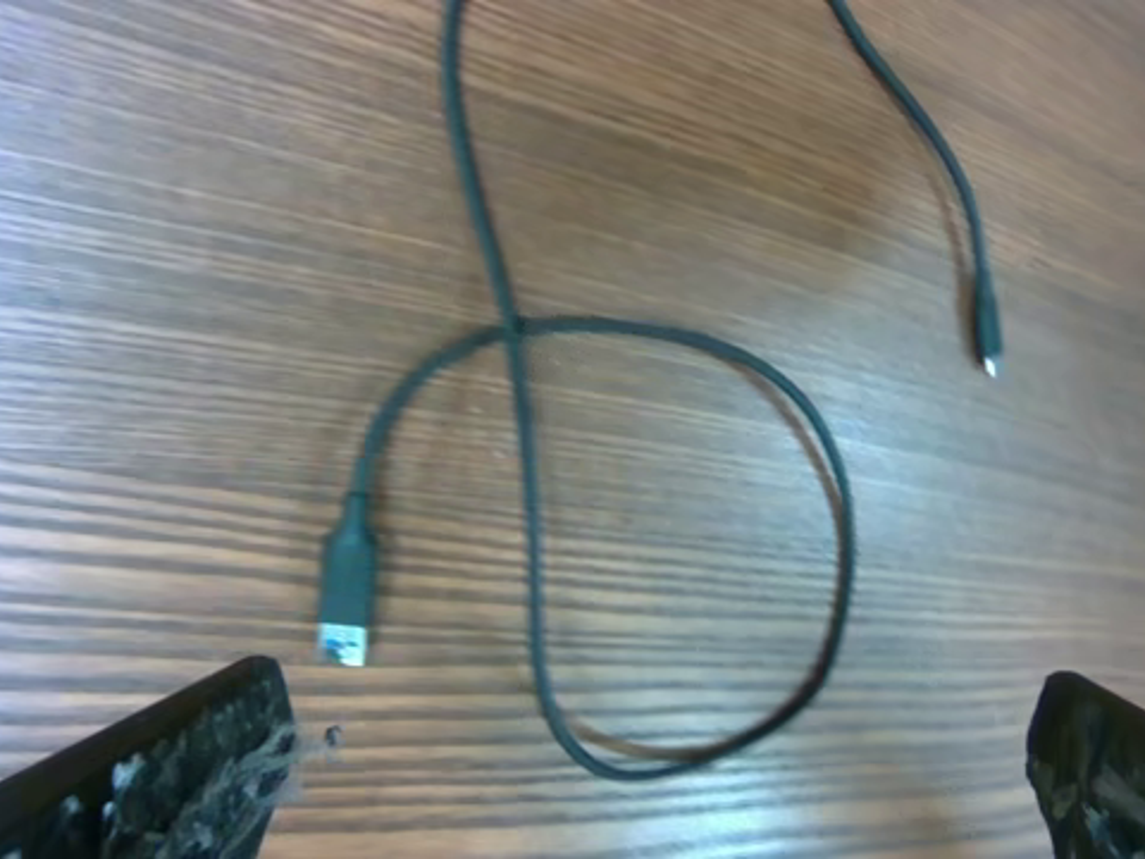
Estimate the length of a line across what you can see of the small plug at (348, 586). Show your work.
Actual size: about 4.9 cm
Endpoints: (344, 664), (353, 493)
Size in the image = sqrt((353 - 344)^2 + (664 - 493)^2) = 171 px
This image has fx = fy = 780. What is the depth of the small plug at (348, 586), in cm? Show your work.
Depth = focal length * actual size / size in the image = 780 * 4.9 / 171 = 22.4 cm
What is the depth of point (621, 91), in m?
0.23
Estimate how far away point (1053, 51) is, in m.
0.31
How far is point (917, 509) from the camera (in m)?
0.30
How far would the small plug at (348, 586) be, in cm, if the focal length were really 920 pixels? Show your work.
Depth = focal length * actual size / size in the image = 920 * 4.9 / 171 = 26.4 cm
